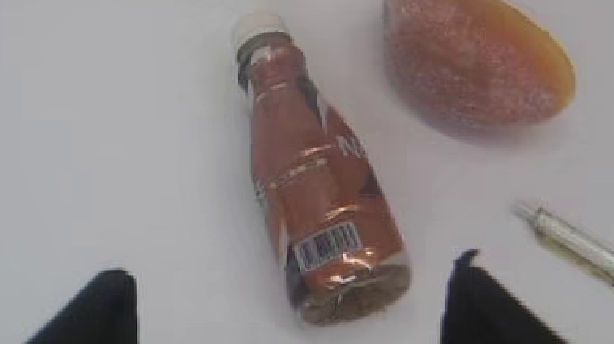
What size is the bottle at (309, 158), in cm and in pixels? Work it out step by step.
Physical span ≈ 16.5 cm
Opposite edges: (262, 13), (361, 316)
Span in the image = sqrt((361 - 262)^2 + (316 - 13)^2) = 319 px
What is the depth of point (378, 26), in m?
0.469
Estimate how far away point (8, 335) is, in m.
0.354
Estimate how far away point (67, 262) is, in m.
0.375
